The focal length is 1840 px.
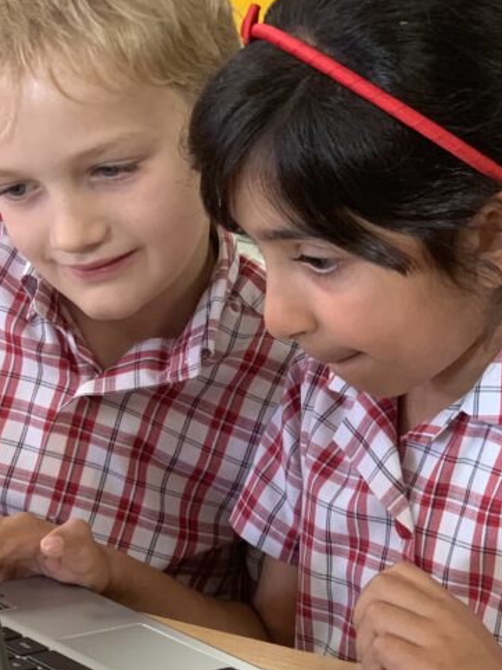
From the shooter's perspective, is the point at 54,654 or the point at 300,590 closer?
the point at 54,654

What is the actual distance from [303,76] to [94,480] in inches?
17.6

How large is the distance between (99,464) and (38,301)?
132mm

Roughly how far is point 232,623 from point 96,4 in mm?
443

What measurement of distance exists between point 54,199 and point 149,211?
7cm

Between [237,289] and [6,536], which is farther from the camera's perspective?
[237,289]

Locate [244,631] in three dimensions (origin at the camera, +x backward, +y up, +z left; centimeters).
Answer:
(-130, -21, 0)

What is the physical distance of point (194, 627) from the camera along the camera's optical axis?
3.54ft

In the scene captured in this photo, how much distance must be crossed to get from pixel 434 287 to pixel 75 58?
33cm

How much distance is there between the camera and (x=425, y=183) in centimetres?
104

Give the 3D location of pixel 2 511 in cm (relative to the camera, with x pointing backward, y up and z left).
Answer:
(-139, -13, 19)

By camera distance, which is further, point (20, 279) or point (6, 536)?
point (20, 279)

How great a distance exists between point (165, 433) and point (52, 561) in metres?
0.26

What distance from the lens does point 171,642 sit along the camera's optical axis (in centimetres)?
104

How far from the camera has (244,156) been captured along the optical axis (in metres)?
1.06

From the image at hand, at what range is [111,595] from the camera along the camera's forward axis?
1191 millimetres

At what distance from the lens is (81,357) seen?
4.56 ft

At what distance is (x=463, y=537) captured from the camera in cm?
115

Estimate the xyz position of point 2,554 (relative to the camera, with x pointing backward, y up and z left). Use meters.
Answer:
(-1.15, -0.14, 0.16)

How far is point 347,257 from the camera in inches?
41.5

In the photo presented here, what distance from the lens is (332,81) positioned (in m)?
1.04
